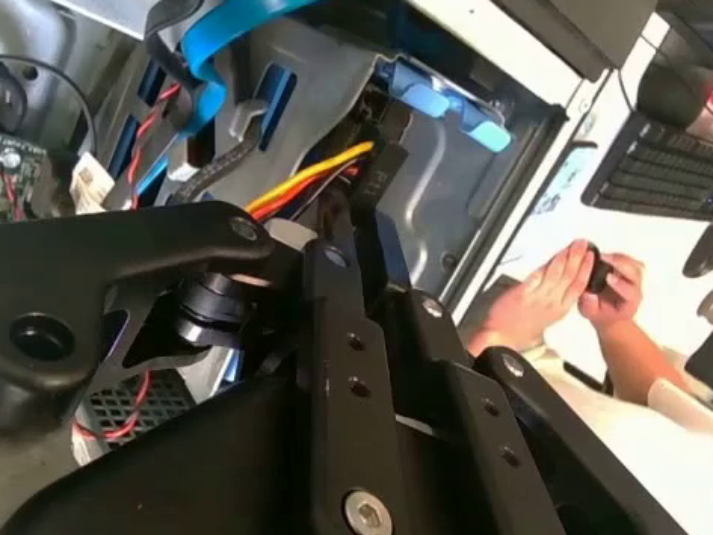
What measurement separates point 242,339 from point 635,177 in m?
0.762

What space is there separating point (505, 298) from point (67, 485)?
79.8 centimetres

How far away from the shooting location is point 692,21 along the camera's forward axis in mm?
513

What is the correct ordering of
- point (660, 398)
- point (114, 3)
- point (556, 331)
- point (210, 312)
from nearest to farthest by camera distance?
point (210, 312)
point (114, 3)
point (660, 398)
point (556, 331)

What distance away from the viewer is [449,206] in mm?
213

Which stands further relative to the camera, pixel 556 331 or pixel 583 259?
pixel 556 331

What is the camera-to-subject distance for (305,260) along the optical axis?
0.402 ft

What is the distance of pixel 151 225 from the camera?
3.80 inches

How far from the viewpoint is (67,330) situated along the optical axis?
69 millimetres

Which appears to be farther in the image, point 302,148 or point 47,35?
point 47,35

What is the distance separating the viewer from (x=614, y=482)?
9.5 centimetres

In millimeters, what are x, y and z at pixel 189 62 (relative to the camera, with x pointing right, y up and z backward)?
(-39, 48, -135)

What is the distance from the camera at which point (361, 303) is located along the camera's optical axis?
0.114 metres

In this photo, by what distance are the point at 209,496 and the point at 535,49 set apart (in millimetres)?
137

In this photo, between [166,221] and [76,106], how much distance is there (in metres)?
0.184

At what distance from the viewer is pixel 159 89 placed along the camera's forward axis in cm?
22.3

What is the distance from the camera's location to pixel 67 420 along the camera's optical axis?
2.67 inches

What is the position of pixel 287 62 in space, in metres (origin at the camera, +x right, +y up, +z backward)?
(-0.020, 0.059, -0.169)

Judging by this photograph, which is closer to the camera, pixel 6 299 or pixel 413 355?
pixel 6 299

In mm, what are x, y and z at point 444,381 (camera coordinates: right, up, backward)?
(14, -18, -98)

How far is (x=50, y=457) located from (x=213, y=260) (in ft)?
0.144

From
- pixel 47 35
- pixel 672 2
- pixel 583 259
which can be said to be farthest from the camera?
pixel 583 259

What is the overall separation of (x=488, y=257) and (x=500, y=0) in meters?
0.082
